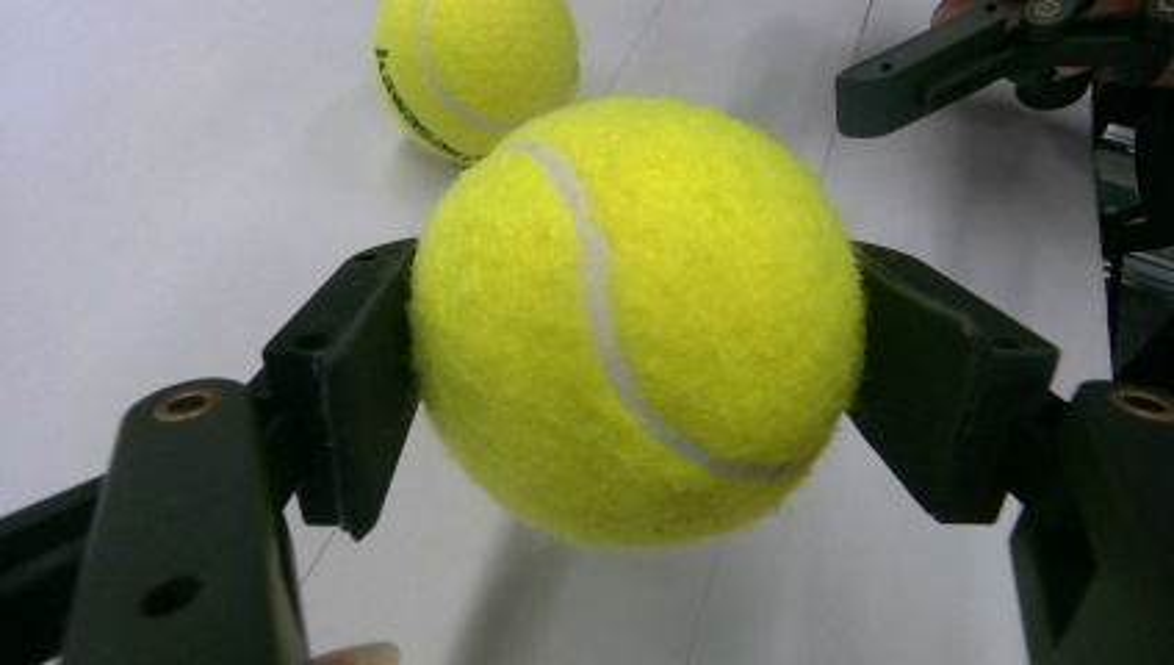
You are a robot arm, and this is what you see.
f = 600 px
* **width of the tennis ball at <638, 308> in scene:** 54 mm
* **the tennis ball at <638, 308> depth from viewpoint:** 59 mm
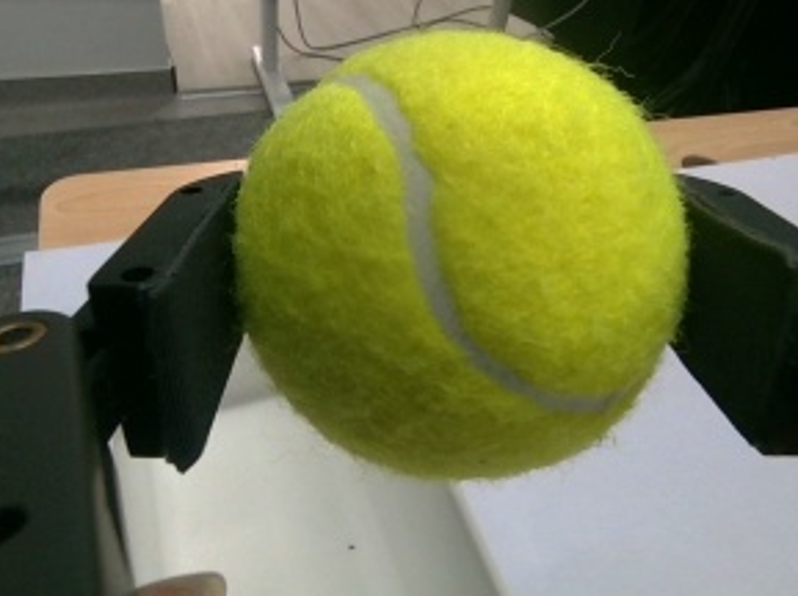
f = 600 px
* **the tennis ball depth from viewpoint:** 59 mm
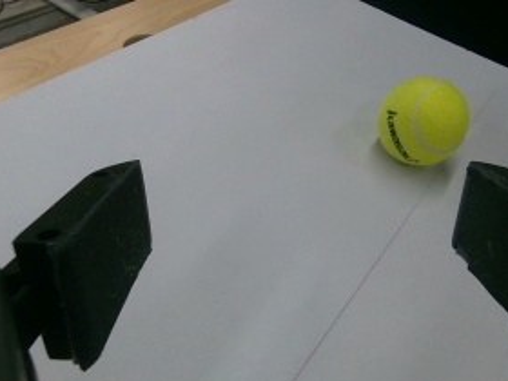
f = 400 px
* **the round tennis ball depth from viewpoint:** 277 mm
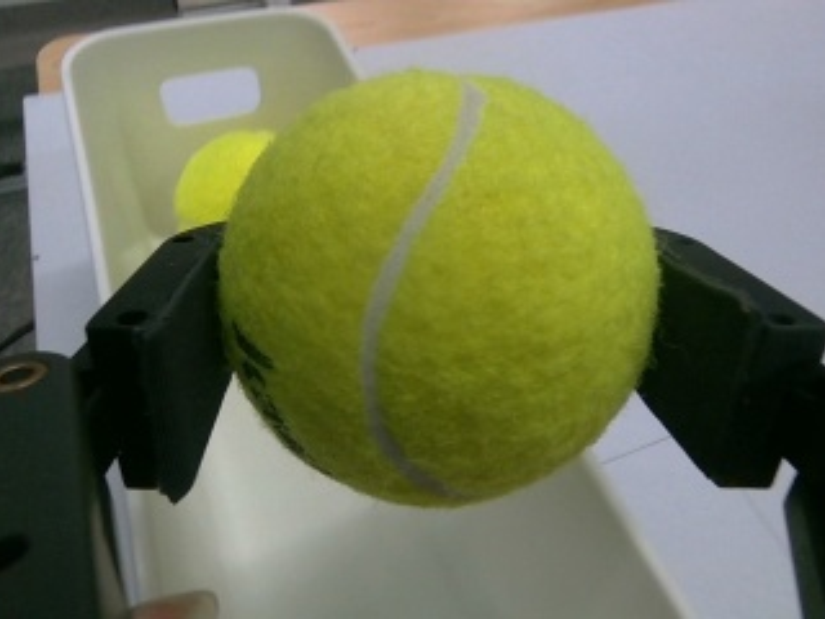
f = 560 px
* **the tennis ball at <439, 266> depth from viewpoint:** 56 mm
